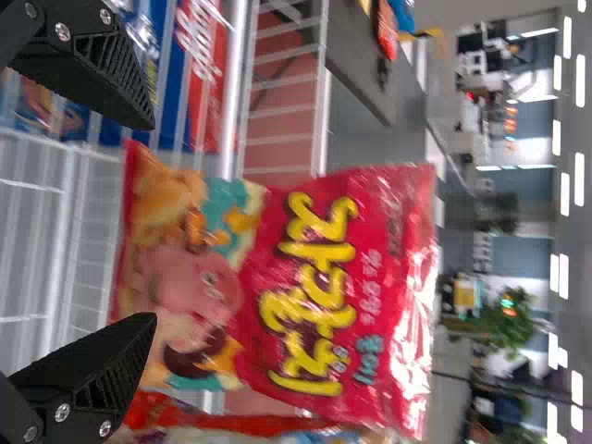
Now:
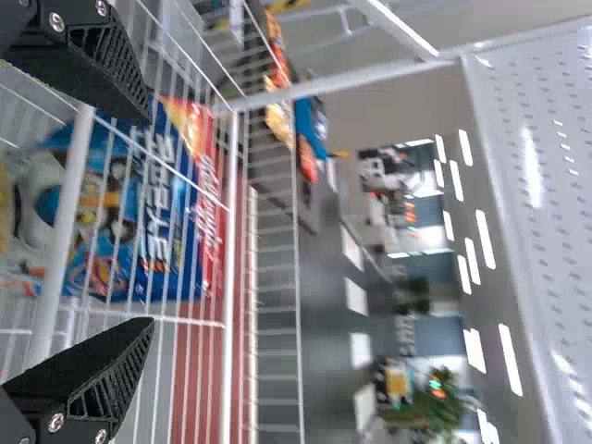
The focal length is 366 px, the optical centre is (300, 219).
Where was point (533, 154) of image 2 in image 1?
out of view
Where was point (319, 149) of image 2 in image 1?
[403, 14]
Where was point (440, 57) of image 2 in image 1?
out of view
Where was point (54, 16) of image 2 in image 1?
on the gripper
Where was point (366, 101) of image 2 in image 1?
out of view
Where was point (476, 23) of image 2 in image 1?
out of view
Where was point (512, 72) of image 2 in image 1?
out of view
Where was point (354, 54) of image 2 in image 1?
out of view
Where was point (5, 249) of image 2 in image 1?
out of view
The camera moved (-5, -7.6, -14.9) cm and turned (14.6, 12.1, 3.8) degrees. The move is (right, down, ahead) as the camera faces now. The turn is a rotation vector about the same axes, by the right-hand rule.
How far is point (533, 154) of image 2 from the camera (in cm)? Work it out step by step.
In image 1: out of view, so can't triangulate
Depth by eye ≈ 41.4 cm
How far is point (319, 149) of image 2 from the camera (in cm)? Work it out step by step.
In image 1: (403, 14)
Lens distortion: small
With the camera's turn undone = (403, 14) rotated by (-14.6, -12.1, -3.8) degrees = (308, 125)
Parallax in y = 125 − 149 = -24 px
Pixels from centre = 125 − 219 = -94 px
Depth = (focal length × move down − pixels from centre × move ahead) / parallax = (366 × (-7.6) − (-94) × (-14.9)) / (-24) = (-2781.6 − 1400.6) / (-24) = -4182.2 / (-24) = 174.3 cm
